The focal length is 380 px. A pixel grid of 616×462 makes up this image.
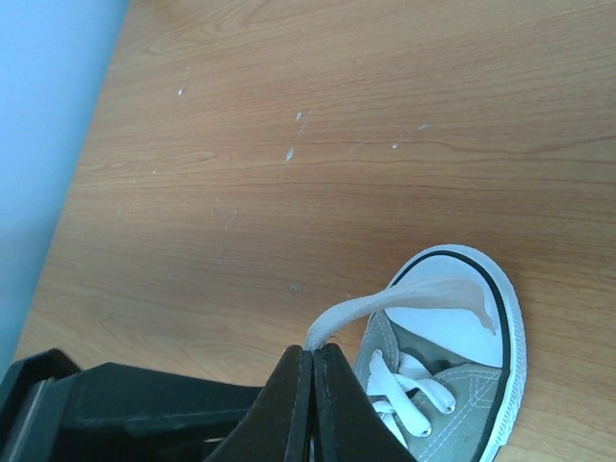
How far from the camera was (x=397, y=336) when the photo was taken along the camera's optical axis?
0.21 metres

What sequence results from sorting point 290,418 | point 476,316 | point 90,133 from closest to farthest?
1. point 290,418
2. point 476,316
3. point 90,133

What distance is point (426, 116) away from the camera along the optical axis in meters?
0.28

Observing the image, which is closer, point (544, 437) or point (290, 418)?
point (290, 418)

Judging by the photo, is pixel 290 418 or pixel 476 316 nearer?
pixel 290 418

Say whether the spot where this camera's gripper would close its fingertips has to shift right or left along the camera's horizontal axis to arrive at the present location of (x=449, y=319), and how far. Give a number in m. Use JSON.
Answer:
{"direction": "right", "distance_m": 0.074}

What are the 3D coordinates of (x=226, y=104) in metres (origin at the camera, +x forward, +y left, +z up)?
(0.416, 0.090, 0.139)

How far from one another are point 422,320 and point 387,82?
0.651 ft

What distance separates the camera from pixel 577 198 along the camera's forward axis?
8.53 inches

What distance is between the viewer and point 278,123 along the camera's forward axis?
0.36 meters

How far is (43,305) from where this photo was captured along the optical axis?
0.53m

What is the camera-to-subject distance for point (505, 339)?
0.627 ft

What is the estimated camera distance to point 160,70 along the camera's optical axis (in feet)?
1.69

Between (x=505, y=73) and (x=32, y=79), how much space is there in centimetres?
66.2

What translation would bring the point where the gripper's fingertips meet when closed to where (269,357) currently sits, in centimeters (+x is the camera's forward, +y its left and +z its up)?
(20.9, 3.3, -6.9)

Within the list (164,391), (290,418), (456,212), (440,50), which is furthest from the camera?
(440,50)

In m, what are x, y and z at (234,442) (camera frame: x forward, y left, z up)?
(0.052, 0.010, -0.030)

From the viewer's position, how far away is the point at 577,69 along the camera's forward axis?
23.3 cm

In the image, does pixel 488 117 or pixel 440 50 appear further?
pixel 440 50

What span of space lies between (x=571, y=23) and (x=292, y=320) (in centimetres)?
28.2

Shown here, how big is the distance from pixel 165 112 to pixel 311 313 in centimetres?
34.2

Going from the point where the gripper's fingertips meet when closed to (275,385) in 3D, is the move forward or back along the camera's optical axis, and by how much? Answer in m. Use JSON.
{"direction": "back", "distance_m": 0.027}

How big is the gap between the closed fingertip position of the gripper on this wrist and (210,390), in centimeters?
3.3

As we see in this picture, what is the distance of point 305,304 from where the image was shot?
298mm

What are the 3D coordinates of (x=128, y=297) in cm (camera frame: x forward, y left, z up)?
(42.5, 20.4, -7.7)

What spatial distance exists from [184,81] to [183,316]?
0.29 m

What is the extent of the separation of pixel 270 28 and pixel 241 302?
294mm
